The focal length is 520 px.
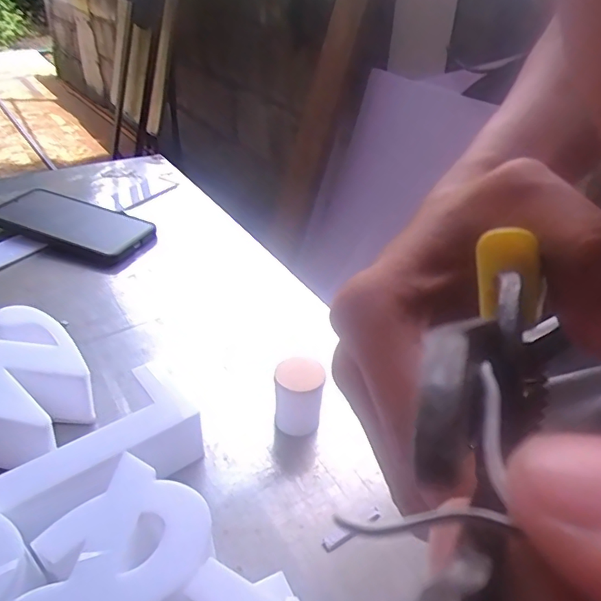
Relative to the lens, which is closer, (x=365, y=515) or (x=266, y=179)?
(x=365, y=515)

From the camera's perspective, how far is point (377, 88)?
118.0 cm

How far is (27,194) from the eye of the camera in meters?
0.586

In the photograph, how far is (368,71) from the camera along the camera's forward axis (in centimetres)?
117.3

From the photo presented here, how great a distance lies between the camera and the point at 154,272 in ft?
1.648

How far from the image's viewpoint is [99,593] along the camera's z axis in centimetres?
22.0

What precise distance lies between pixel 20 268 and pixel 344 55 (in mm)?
912

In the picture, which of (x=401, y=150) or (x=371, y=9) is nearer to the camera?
(x=371, y=9)

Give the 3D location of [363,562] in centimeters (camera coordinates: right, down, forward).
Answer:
(3.4, 14.1, 27.9)

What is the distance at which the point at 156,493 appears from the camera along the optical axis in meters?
0.259

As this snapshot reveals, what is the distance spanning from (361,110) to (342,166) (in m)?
0.132

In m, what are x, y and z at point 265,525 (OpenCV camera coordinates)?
(-0.020, 0.127, 0.295)

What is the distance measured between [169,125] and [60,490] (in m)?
1.839

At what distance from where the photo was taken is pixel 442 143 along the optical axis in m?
1.264

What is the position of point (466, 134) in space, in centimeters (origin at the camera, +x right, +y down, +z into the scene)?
(41.0, -41.0, 128.2)

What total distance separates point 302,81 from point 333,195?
1.274 feet

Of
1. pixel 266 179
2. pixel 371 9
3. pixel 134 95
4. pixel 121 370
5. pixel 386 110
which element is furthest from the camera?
pixel 134 95

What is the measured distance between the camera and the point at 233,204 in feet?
4.626

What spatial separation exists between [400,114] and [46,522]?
1.160 metres

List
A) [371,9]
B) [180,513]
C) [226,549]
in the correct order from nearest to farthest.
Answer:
[180,513] < [226,549] < [371,9]

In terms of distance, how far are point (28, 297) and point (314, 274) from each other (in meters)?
0.927

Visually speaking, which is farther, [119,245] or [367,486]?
[119,245]

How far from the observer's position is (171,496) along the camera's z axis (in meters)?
0.258
